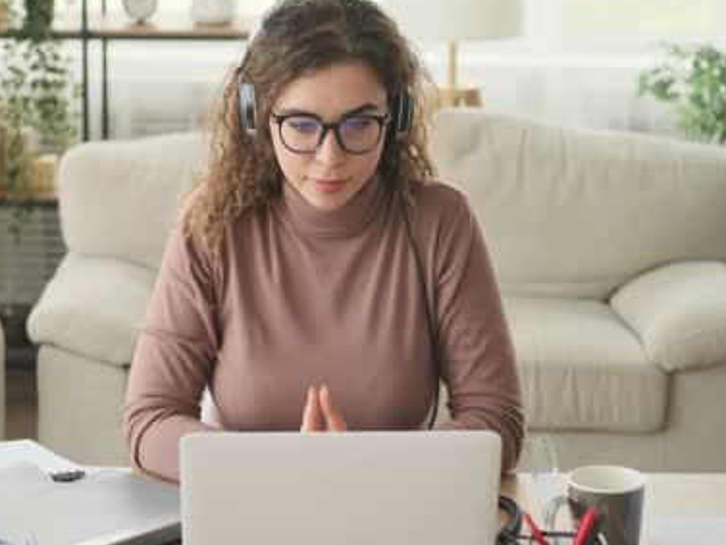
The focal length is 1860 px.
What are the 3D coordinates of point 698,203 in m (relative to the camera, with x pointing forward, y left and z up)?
(4.20, -0.75, 0.16)

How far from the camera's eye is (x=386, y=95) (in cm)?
214

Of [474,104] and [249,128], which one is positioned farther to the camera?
[474,104]

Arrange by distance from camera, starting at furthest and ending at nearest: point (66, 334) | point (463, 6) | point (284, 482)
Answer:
point (463, 6) → point (66, 334) → point (284, 482)

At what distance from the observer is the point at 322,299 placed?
7.37 ft

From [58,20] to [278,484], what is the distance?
343 centimetres

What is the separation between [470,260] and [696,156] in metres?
2.12

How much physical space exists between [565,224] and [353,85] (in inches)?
84.4

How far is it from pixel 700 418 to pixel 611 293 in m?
0.56

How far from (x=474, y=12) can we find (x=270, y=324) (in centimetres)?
232

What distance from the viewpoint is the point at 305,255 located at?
7.42ft

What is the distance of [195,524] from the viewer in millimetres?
1670

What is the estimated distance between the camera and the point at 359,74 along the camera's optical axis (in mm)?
2129

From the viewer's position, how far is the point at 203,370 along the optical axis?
2.23 m

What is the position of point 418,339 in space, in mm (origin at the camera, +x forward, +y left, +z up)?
(2244, -67, -81)

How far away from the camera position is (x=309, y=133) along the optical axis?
208 cm

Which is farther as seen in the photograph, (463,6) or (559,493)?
(463,6)

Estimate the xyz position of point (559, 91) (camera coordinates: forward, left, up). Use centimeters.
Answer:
(511, -54, 49)

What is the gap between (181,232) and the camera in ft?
7.39

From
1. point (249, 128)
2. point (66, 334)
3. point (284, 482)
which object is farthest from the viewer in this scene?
point (66, 334)

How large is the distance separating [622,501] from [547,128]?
2.54 meters

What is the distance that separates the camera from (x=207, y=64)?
5090 millimetres

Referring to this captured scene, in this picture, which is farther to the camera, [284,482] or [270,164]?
[270,164]
